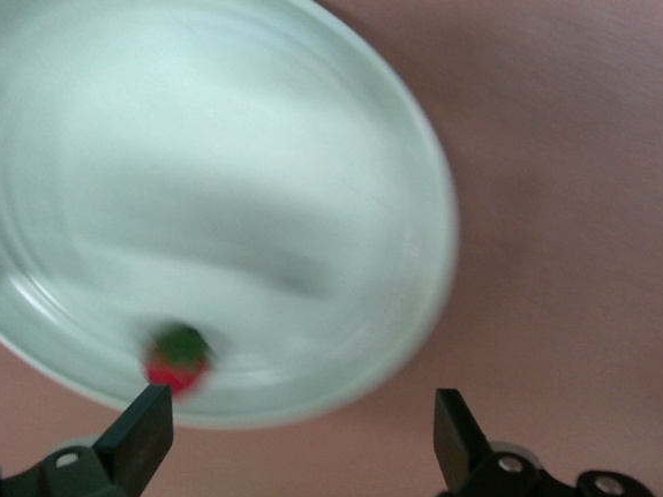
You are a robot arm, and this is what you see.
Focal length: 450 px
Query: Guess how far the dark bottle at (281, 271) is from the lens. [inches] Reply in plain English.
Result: I don't see any dark bottle in this image.
Query: Locate a plate with one point.
Result: (307, 135)
